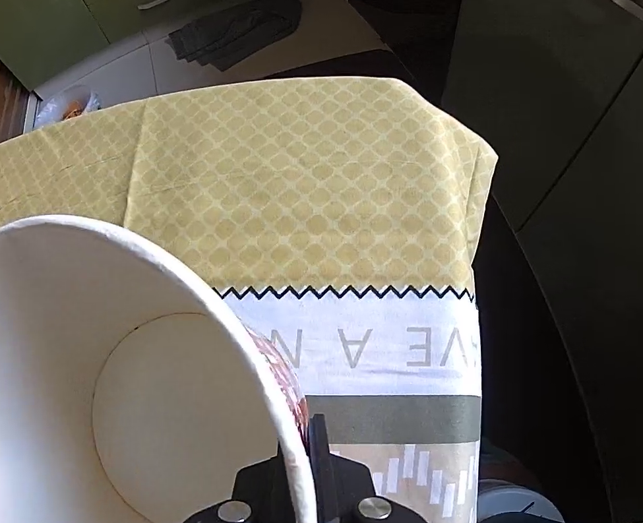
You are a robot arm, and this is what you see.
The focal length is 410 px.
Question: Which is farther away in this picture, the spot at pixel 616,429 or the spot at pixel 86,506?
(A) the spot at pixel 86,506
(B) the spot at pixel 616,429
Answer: B

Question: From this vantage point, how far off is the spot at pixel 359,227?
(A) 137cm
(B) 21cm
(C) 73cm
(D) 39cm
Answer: B

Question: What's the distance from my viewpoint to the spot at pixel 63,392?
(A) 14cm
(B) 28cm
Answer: A

